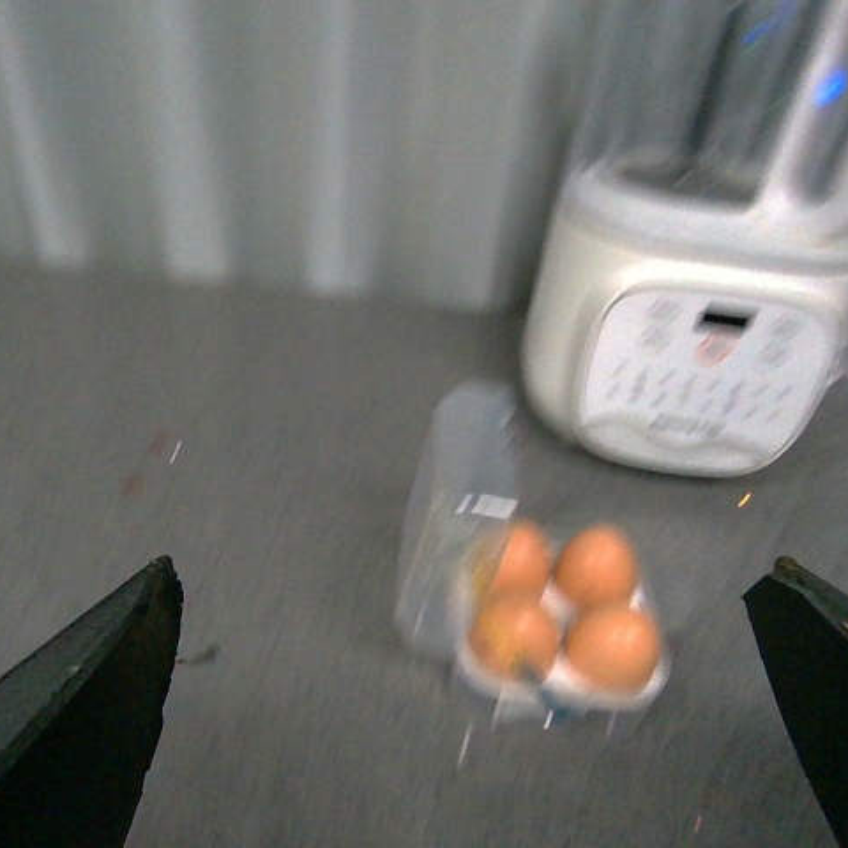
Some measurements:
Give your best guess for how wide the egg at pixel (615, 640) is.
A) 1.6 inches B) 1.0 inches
A)
